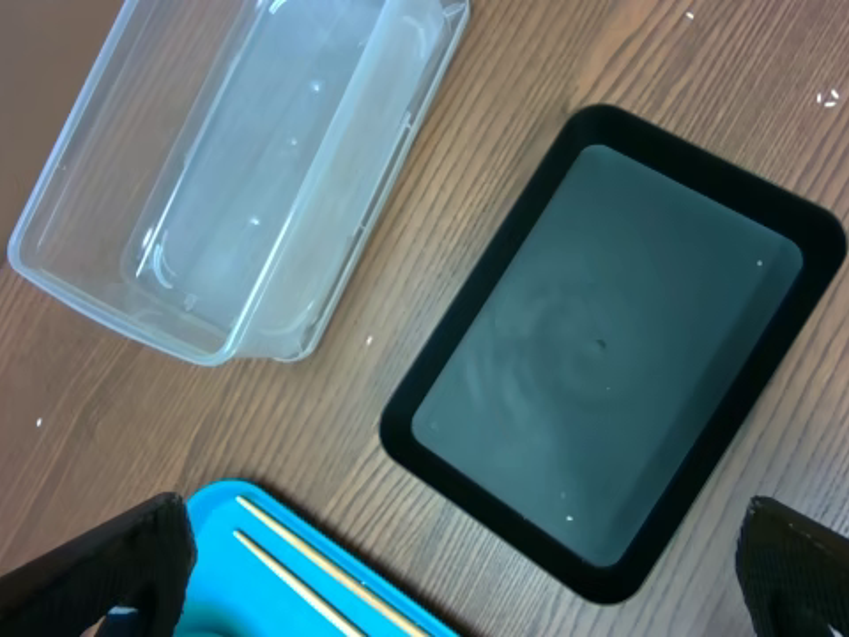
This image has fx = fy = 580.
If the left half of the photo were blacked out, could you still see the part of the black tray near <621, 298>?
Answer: yes
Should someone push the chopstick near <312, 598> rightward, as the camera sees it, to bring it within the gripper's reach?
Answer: yes
